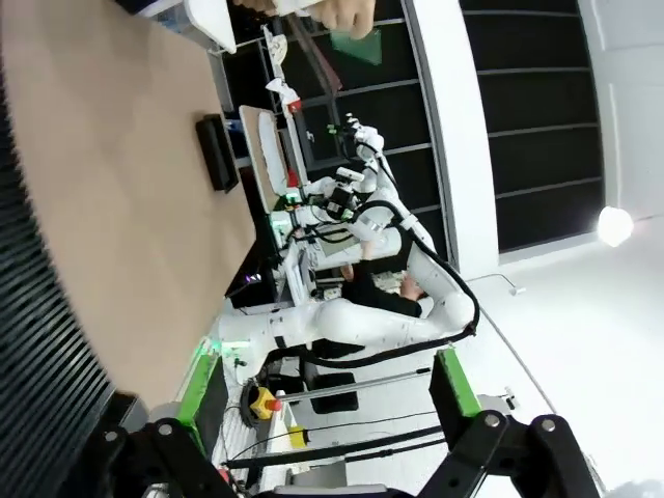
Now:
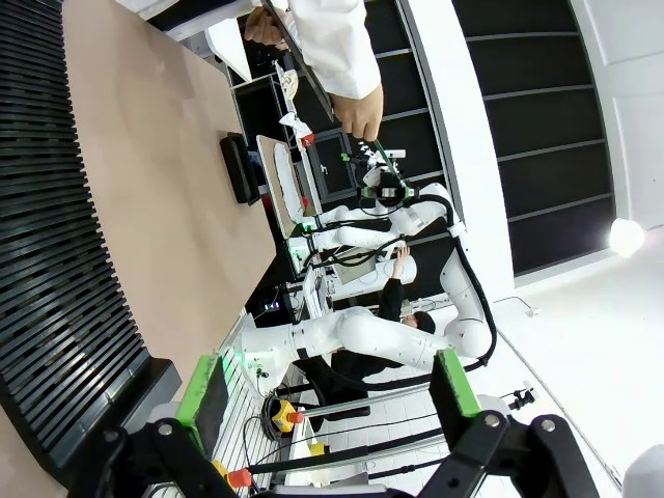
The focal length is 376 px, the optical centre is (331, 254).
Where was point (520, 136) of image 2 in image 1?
[513, 113]
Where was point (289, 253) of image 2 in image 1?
[272, 228]
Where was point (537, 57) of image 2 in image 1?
[535, 36]
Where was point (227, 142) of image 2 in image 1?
[203, 126]
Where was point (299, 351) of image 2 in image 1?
[277, 339]
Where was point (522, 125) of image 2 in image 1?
[515, 102]
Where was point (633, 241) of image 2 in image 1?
[621, 230]
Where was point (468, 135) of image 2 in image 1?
[459, 109]
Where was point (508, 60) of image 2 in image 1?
[505, 36]
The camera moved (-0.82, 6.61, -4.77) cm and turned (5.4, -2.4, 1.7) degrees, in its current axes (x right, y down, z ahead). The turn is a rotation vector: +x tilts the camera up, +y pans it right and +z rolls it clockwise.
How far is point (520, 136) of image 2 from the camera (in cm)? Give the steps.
Match in image 1: (513, 113)
Lens distortion: too large to triangulate
Depth by eye ≈ 468.2 cm
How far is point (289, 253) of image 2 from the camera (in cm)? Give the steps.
Match in image 1: (272, 228)
Lens distortion: small
With the camera's turn undone = (272, 228) rotated by (-5.4, 2.4, -1.7) degrees = (288, 265)
Shift in y = 265 − 253 = 12 px
Pixels from centre = 265 − 254 = 11 px
Depth = (focal length × move down − pixels from centre × move ahead) ÷ shift = (376 × 6.61 − 11 × (-4.77)) ÷ 12 = (2485.36 − (-52.47)) ÷ 12 = 2537.83 ÷ 12 = 211.5 cm
